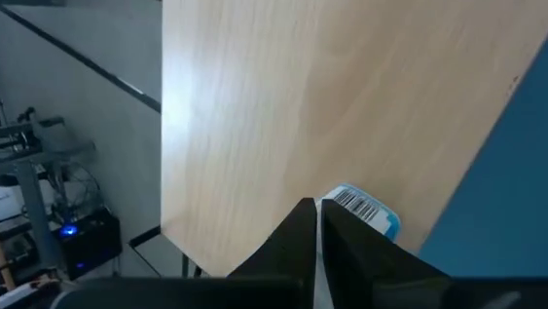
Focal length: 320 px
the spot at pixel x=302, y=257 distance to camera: 6 cm
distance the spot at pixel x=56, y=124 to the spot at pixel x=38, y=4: 118 cm
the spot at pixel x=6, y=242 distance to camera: 299 cm
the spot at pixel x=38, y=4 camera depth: 231 cm
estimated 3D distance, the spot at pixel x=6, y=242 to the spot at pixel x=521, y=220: 389 cm
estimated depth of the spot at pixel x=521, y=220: 24 cm
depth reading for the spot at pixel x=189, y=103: 22 cm
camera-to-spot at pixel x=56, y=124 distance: 311 cm
